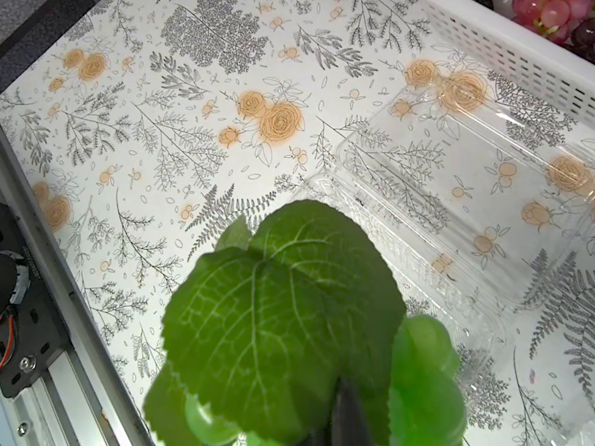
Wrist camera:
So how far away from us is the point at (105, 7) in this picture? 0.539 m
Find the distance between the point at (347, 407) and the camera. 0.087 m
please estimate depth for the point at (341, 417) 0.083 m
